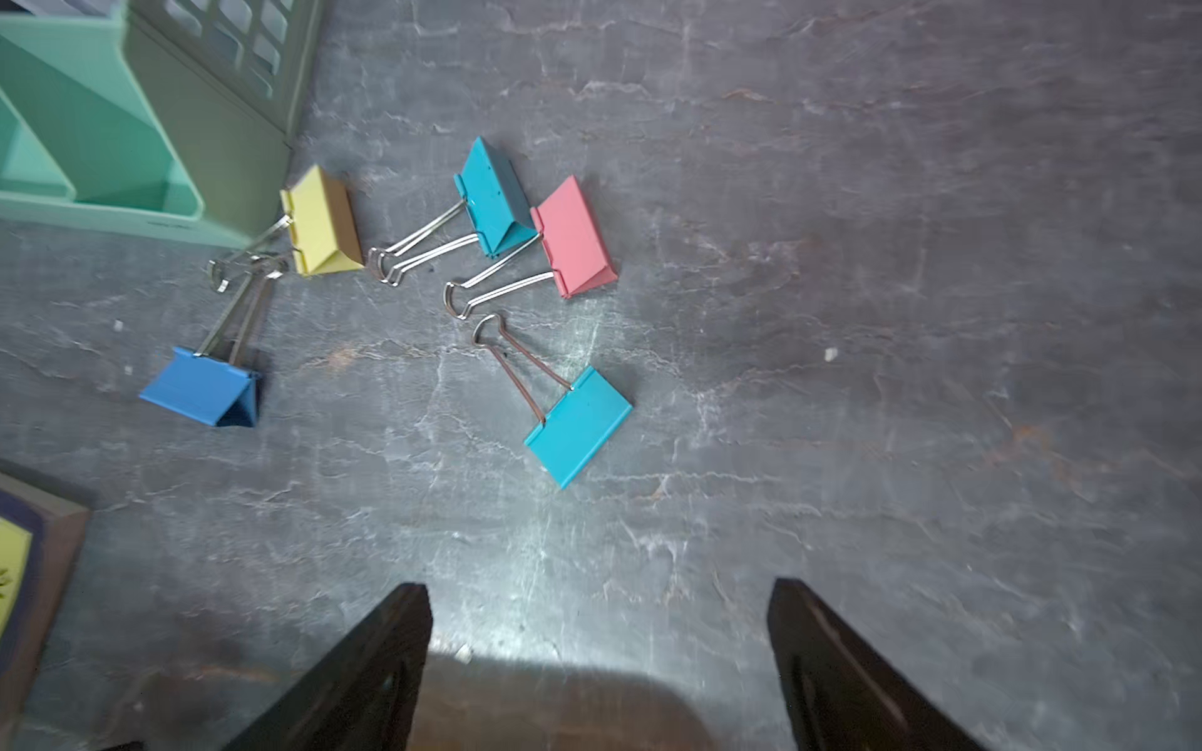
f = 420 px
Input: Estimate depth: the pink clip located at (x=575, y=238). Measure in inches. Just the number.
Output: 8.9
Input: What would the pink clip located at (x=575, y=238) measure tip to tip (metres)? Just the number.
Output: 0.054
